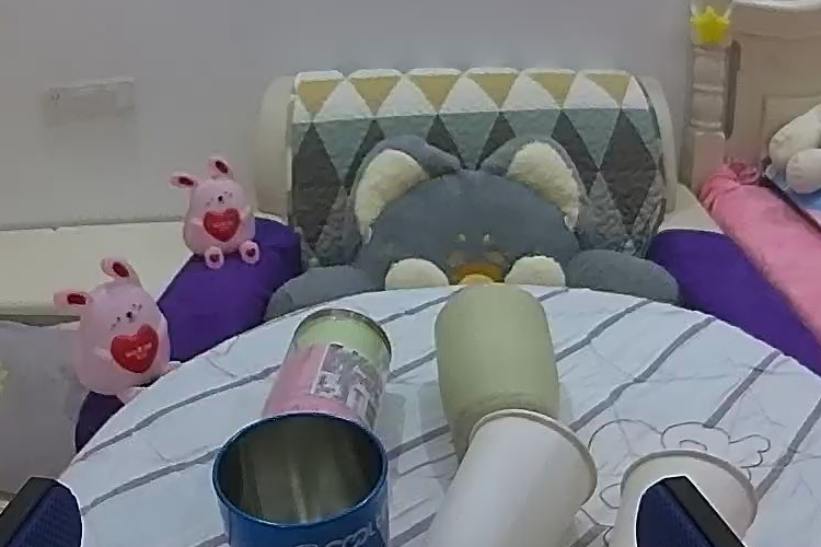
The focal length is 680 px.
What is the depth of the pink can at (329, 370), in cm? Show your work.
Physical size ≈ 6.1 cm
Opposite edges: (286, 356), (385, 388)
Apparent size = sqrt((385 - 286)^2 + (388 - 356)^2) = 104 px
Depth = focal length * physical size / apparent size = 680 * 6.1 / 104 = 39.9 cm
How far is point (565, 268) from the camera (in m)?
0.986
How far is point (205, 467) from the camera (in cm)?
39.6
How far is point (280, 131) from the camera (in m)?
1.174
